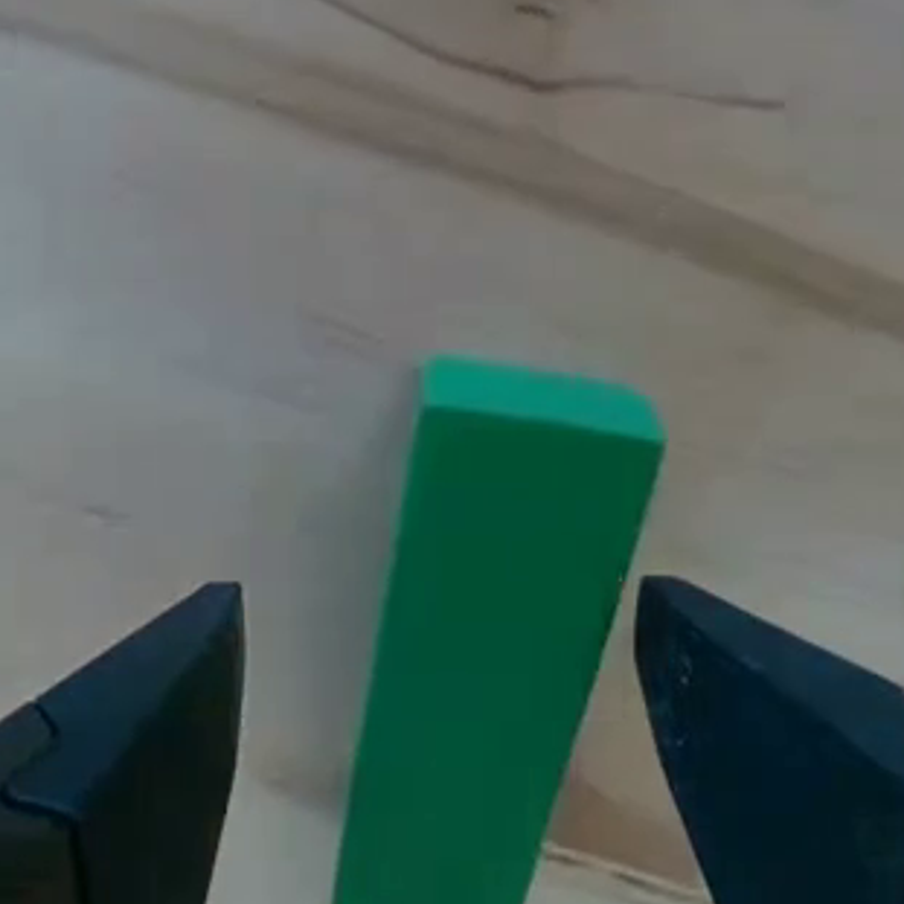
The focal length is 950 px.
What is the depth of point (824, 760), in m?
0.071
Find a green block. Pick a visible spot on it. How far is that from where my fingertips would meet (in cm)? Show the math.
Where the fingertips would meet: at (449, 616), depth: about 10.9 cm
Green block: at (539, 443), depth: about 9.5 cm
Ahead = object depth - fingertip depth = 9.5 - 10.9 = -1.4 cm
Right of the fingertips: about 0.8 cm
Down from the fingertips: about -2.0 cm
Distance = sqrt(ahead^2 + right^2 + down^2) = sqrt((-1.4)^2 + 0.8^2 + (-2.0)^2) = 2.6 cm
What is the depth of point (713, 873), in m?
0.089
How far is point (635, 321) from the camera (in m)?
0.100
